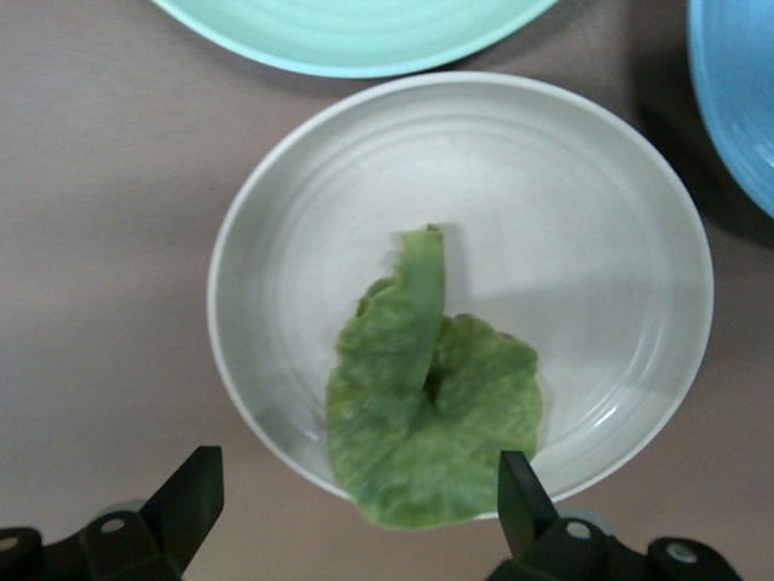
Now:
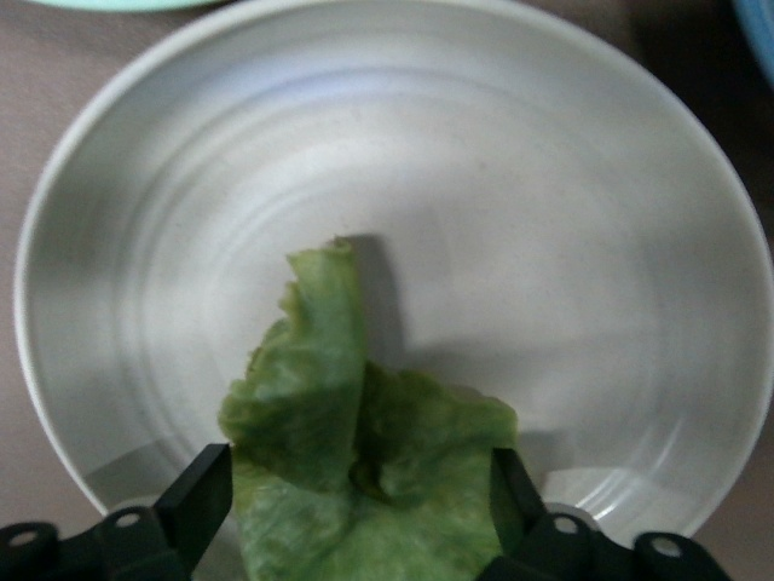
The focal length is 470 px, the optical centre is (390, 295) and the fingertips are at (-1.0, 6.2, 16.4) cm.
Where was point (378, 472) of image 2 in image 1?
[435, 393]
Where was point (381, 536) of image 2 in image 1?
[432, 443]
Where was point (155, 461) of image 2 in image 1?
[271, 379]
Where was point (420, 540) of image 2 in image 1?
[460, 446]
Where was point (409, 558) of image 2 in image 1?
[450, 459]
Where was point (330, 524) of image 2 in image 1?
[399, 429]
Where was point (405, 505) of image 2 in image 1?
[451, 420]
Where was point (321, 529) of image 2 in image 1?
[391, 433]
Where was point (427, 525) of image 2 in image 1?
[466, 436]
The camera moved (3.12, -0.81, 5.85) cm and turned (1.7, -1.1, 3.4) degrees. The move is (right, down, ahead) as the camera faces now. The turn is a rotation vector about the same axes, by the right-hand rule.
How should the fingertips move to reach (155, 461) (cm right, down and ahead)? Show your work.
Same point in image 1: (271, 379)
Lens distortion: small
With the camera's turn undone = (271, 379) rotated by (-1.7, 1.1, -3.4) degrees = (285, 400)
Shift in x = 285 - 155 = 130 px
Pixels from centre = 285 - 390 = -105 px
Depth = (focal length · move right - pixels from centre · move ahead) / shift = (470 · 3.12 - (-105) · 5.85) / 130 = (1466.4 - (-614.25)) / 130 = 2080.65 / 130 = 16.0 cm
Right of the camera = (x - centre x) · depth / focal length = (155 - 390) · 16.0 / 470 = -8.0 cm
Down from the camera = (y - centre y) · depth / focal length = (461 - 295) · 16.0 / 470 = 5.7 cm
Offset = (right, down, depth) - fingertips = (-8.0, 5.7, 16.0) - (-1.0, 6.2, 16.4) = (-7.0, -0.5, -0.4) cm
Would the fingertips close on that exact spot? no
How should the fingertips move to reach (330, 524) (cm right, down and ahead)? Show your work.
Same point in image 1: (399, 429)
Lens distortion: small
With the camera's turn undone = (399, 429) rotated by (-1.7, 1.1, -3.4) degrees = (417, 443)
Shift in x = 417 - 330 = 87 px
Pixels from centre = 417 - 390 = 27 px
Depth = (focal length · move right - pixels from centre · move ahead) / shift = (470 · 3.12 - 27 · 5.85) / 87 = (1466.4 - 157.95) / 87 = 1308.45 / 87 = 15.0 cm
Right of the camera = (x - centre x) · depth / focal length = (330 - 390) · 15.0 / 470 = -1.9 cm
Down from the camera = (y - centre y) · depth / focal length = (524 - 295) · 15.0 / 470 = 7.3 cm
Offset = (right, down, depth) - fingertips = (-1.9, 7.3, 15.0) - (-1.0, 6.2, 16.4) = (-0.9, 1.1, -1.4) cm
Would the fingertips close on that exact spot? maybe
